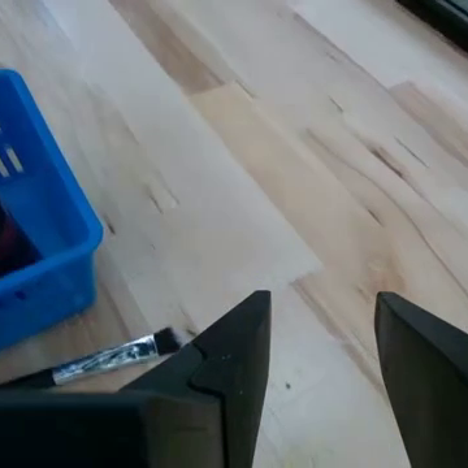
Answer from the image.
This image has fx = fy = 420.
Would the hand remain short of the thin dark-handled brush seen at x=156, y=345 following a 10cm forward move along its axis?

no

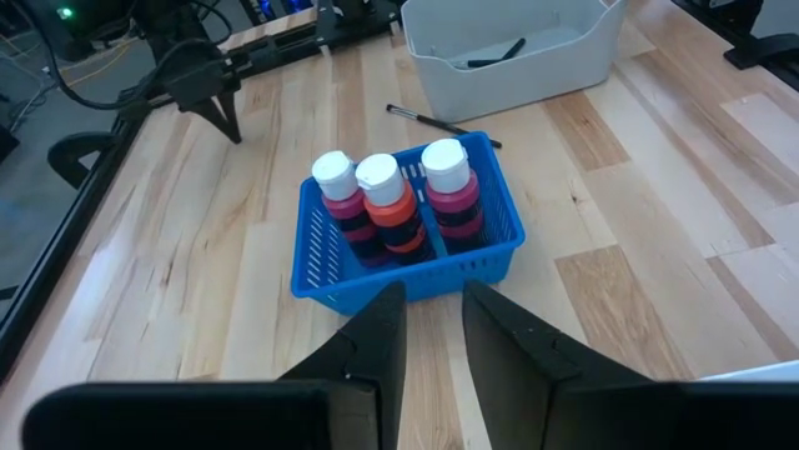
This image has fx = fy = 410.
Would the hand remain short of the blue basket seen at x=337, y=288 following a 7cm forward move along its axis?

yes

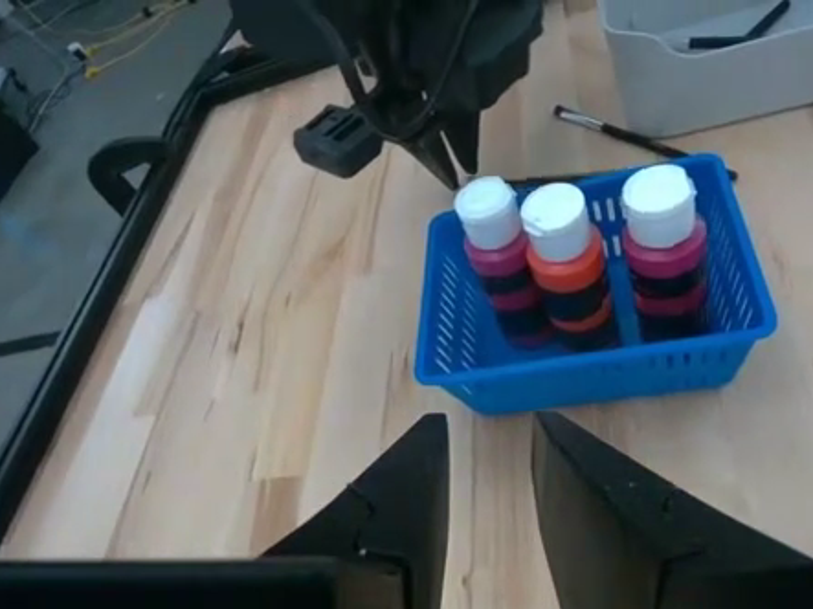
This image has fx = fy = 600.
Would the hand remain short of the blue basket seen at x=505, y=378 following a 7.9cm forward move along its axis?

yes

